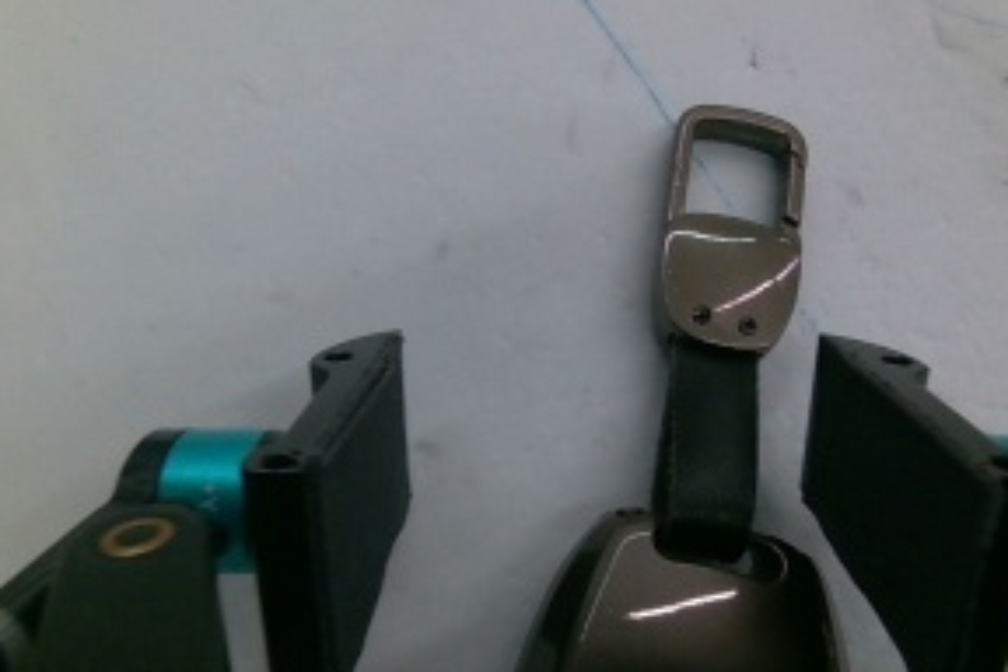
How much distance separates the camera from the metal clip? Approximately 11.1cm.
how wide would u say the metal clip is Approximately 2.1cm.
